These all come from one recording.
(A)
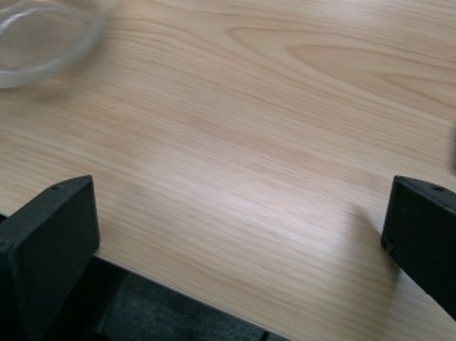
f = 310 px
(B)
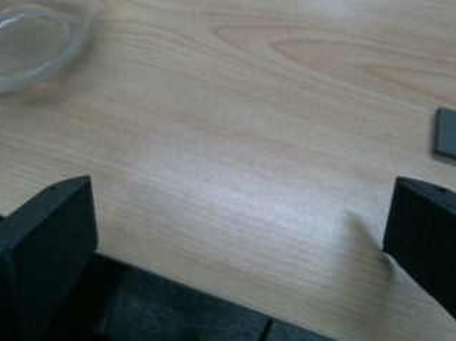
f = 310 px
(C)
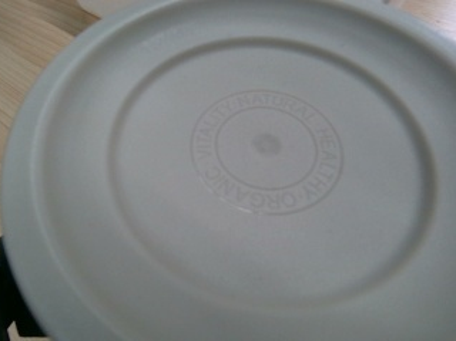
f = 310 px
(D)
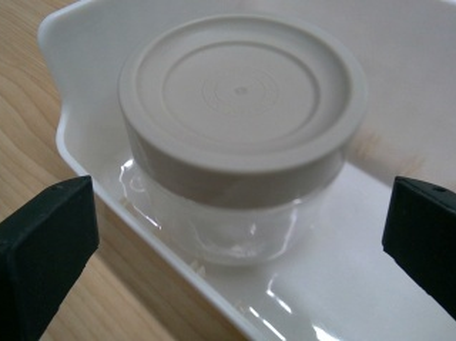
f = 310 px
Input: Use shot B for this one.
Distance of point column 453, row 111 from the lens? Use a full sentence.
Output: From where the picture was taken, point column 453, row 111 is about 0.128 m away.
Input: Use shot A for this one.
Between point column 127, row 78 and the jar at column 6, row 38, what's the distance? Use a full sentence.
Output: Measured point to point, point column 127, row 78 and the jar at column 6, row 38 are 0.061 m apart.
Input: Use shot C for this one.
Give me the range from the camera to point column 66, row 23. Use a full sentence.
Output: The camera is separated from point column 66, row 23 by 0.235 m.
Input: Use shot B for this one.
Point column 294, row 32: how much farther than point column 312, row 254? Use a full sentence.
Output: The depth gap between point column 312, row 254 and the farther point column 294, row 32 is 0.042 m.
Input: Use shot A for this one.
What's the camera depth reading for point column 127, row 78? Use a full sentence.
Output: The distance from the camera to point column 127, row 78 is 0.127 m.
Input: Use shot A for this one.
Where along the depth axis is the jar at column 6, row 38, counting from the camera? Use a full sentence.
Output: The distance from the camera to the jar at column 6, row 38 is 0.133 m.
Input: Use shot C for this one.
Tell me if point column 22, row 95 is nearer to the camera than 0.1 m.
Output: No.
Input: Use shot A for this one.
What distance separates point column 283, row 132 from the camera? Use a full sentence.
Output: Relative to the camera, point column 283, row 132 sits at a depth of 0.119 m.
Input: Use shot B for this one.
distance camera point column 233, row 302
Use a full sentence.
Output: From the lens, point column 233, row 302 is about 0.097 m away.
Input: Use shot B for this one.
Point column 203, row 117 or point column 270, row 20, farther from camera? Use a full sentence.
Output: Depth comparison of point column 203, row 117 and point column 270, row 20: the farther is point column 270, row 20.
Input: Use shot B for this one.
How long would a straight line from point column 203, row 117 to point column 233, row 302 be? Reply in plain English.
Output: Straight-line distance, point column 203, row 117 to point column 233, row 302: 0.070 m.
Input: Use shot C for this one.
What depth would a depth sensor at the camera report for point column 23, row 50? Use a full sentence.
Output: In camera coordinates, point column 23, row 50 has a depth of 0.216 m.
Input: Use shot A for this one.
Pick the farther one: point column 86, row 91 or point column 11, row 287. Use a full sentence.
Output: Seen from the camera, of point column 86, row 91 and point column 11, row 287 the further one is point column 86, row 91.
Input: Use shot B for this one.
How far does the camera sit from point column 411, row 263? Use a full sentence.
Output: From where the picture was taken, point column 411, row 263 is about 0.083 m away.
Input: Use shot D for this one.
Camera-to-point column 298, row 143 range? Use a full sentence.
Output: The z-distance from the camera to point column 298, row 143 is 0.087 m.
